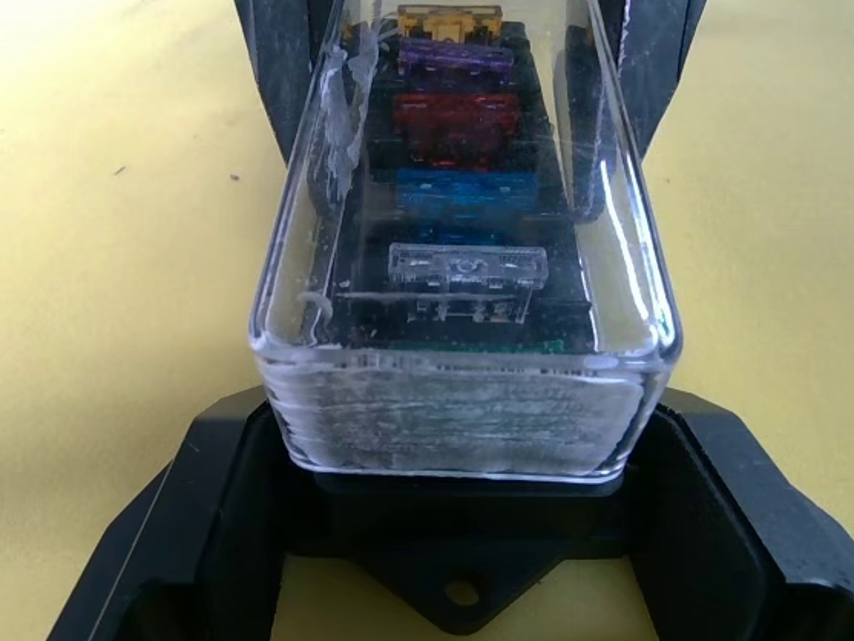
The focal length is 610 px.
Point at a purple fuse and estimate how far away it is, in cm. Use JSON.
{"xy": [466, 66], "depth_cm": 8.9}
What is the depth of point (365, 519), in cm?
7.4
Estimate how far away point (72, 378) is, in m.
0.114
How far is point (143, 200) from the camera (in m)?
0.145
